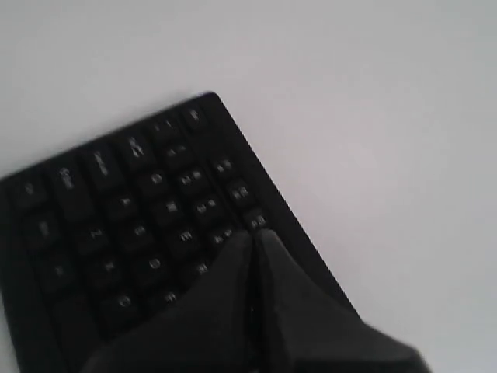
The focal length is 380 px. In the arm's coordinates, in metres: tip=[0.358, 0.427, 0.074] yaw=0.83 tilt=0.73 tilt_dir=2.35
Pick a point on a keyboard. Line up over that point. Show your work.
Keyboard: at (116, 232)
Spot straight below the gripper: (238, 297)
Offset right in the image ≈ -0.063 m
Offset up in the image ≈ 0.029 m
Image right, in the arm's axes = (cos(yaw), sin(yaw)) = (cos(0.83), sin(0.83)) = (0.675, 0.738)
Image up, in the arm's axes = (-sin(yaw), cos(yaw)) = (-0.738, 0.675)
Move = offset right × image right + offset up × image up = -0.063 × (0.675, 0.738) + 0.029 × (-0.738, 0.675) = (-0.064, -0.027) m
Target = tip + move = (0.358, 0.427) + (-0.064, -0.027) = (0.294, 0.400) m
Length of the move = √((-0.064)² + (-0.027)²) = 0.069 m
Lined up already (within 0.02 m)? 0.069 ≥ 0.02, so no
